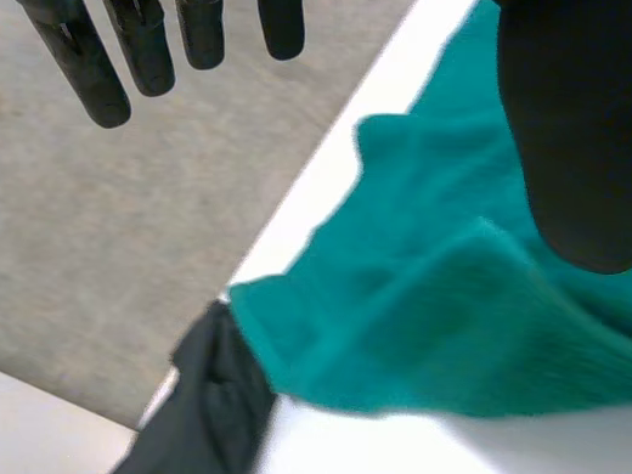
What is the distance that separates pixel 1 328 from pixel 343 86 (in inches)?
24.44

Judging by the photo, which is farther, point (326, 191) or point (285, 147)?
point (285, 147)

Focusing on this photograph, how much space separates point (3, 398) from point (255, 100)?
54.7 cm

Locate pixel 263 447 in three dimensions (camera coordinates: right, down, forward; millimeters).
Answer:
(-43, 171, 389)

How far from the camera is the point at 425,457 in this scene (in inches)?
10.22

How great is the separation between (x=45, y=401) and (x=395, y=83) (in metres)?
0.66

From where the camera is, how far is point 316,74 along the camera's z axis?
73.5 centimetres

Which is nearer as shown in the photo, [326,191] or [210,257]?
[326,191]

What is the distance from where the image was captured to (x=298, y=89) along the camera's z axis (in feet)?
2.40

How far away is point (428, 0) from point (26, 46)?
1.873 ft

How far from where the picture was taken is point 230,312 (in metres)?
0.48

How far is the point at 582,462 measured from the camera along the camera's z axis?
0.20m

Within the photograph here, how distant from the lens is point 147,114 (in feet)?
2.19

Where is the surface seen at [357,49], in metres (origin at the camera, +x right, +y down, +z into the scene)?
(0.066, -0.298, 0.749)

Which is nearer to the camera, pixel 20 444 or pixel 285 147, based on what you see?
pixel 20 444

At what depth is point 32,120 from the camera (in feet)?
2.03

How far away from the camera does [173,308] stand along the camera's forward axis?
73.1 centimetres
